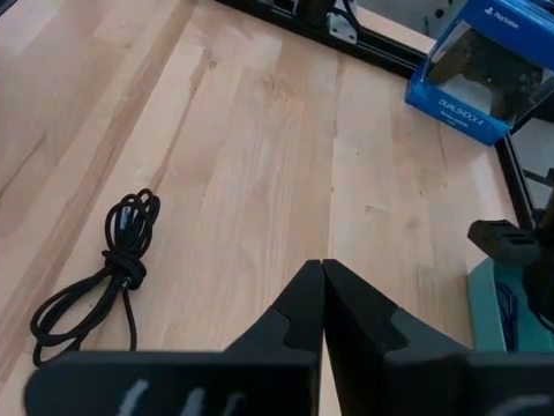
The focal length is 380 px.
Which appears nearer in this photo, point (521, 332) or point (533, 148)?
point (521, 332)

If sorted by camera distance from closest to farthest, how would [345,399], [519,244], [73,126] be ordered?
[345,399] → [519,244] → [73,126]

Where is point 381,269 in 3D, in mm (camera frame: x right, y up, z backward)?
(115, -68, -408)

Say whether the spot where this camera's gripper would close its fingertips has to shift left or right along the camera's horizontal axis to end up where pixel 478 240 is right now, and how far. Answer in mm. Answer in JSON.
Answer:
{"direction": "right", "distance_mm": 170}

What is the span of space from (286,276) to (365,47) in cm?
43.7

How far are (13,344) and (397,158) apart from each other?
46.5cm

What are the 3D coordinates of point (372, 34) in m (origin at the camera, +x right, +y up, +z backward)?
(0.163, 0.297, -0.637)

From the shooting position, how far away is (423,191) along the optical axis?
49.8 centimetres

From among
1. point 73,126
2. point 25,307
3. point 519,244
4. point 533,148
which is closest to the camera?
point 25,307

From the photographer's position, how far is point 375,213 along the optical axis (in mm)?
449

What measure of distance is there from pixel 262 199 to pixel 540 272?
0.282 m

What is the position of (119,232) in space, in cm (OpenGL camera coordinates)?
(-13.0, -2.1, -31.1)

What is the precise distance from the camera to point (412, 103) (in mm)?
598

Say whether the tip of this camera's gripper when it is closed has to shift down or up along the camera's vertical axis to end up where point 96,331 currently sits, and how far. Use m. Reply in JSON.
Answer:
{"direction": "down", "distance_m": 0.076}

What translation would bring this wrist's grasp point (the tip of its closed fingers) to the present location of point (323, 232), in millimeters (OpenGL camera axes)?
(39, -8, -300)

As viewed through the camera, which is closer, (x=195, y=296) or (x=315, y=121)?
(x=195, y=296)

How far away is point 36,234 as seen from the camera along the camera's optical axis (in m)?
0.312

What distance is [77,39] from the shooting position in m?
0.443

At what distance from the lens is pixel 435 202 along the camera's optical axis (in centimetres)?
49.4

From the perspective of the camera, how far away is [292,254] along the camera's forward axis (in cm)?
38.1

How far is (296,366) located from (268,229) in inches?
13.91

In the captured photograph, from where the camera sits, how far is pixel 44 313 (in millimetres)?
281

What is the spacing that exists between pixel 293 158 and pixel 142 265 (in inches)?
8.84

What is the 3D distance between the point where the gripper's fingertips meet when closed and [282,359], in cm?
7.5

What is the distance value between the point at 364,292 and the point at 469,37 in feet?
1.813

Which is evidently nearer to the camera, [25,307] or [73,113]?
[25,307]

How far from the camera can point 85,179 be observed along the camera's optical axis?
352 mm
